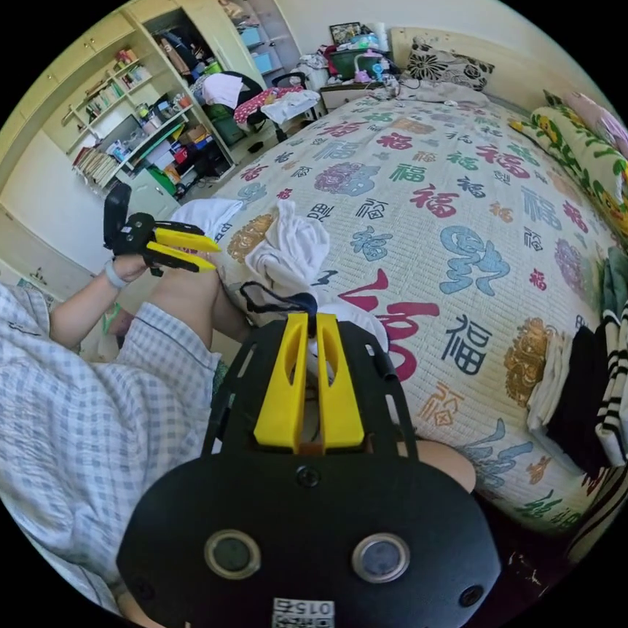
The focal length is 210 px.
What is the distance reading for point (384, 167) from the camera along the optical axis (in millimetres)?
451

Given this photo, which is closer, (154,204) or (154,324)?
(154,324)

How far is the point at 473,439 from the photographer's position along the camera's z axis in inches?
8.10

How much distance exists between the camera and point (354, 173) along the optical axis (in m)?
0.471

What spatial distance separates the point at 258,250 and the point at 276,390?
41.5cm

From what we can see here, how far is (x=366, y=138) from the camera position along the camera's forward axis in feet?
1.788

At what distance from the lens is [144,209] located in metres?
1.348

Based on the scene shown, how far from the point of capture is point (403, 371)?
0.897 feet

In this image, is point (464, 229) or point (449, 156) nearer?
point (464, 229)

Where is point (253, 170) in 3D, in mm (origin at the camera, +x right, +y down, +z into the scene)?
(-229, -543, 652)

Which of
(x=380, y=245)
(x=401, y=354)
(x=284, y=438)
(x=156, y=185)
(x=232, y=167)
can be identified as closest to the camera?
(x=284, y=438)

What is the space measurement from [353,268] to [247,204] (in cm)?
41.8

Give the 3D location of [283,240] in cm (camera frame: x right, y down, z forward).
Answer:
(-6.7, -16.2, 42.9)

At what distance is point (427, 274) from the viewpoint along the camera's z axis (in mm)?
314

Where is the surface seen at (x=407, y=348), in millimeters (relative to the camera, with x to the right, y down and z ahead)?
(139, 50, 283)

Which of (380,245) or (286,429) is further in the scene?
(380,245)

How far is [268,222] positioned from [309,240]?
153mm

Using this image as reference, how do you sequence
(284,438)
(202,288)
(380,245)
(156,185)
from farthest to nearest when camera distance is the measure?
1. (156,185)
2. (202,288)
3. (380,245)
4. (284,438)

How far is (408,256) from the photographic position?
1.105ft

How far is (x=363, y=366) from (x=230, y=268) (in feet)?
1.483

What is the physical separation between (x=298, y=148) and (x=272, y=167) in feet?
0.455

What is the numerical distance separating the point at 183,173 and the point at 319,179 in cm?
217.2

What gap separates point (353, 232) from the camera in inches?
15.36
